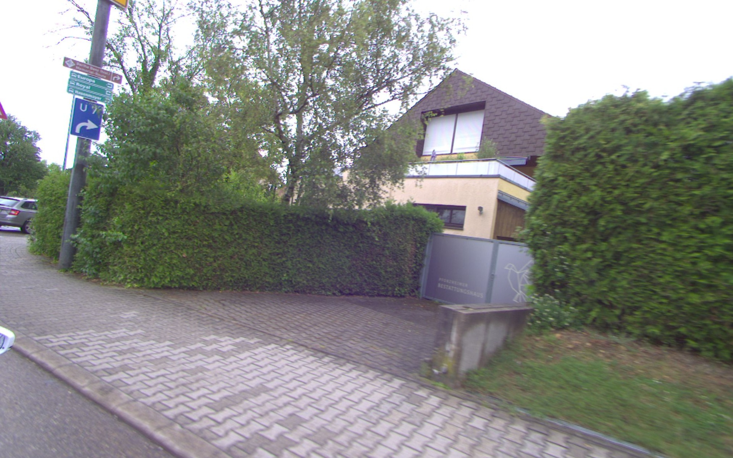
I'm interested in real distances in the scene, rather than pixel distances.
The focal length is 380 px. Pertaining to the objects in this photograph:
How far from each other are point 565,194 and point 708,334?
195 centimetres

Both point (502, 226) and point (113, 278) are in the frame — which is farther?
point (502, 226)

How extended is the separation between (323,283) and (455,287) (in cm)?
355

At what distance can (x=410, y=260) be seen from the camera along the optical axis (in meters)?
10.2

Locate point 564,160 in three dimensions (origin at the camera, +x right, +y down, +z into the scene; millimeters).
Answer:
(2460, -945, 4720)

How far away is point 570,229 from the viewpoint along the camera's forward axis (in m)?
4.63

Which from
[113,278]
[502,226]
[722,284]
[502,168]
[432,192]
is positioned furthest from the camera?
[432,192]

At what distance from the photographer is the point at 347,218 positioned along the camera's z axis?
8.76 metres

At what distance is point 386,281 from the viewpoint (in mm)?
9754

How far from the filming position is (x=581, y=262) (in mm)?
4536

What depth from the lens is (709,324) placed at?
376 cm

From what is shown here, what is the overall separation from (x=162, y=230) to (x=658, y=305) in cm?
754

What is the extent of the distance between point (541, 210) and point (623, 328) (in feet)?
5.42

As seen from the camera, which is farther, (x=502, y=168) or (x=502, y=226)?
(x=502, y=168)

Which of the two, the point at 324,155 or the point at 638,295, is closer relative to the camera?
the point at 638,295

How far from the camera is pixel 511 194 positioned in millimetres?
12386

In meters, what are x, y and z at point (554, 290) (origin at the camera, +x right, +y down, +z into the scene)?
(2.48, 0.66, 5.01)

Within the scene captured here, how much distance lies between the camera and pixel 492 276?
9.23 metres

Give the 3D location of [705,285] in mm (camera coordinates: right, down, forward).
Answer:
(3345, 444, 3735)

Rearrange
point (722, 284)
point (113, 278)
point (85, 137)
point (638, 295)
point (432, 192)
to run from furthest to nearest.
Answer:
point (432, 192) > point (85, 137) > point (113, 278) > point (638, 295) > point (722, 284)

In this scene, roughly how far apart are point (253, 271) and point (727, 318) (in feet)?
23.8

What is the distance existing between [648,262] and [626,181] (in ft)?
2.86

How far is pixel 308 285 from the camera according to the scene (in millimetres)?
8632
